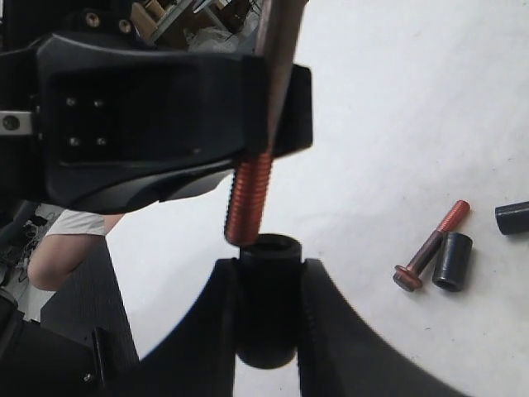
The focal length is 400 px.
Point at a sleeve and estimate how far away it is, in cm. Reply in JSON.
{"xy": [266, 322], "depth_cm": 10.3}
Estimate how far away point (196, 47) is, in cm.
268.1
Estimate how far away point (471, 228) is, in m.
0.276
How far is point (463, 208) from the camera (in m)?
0.283
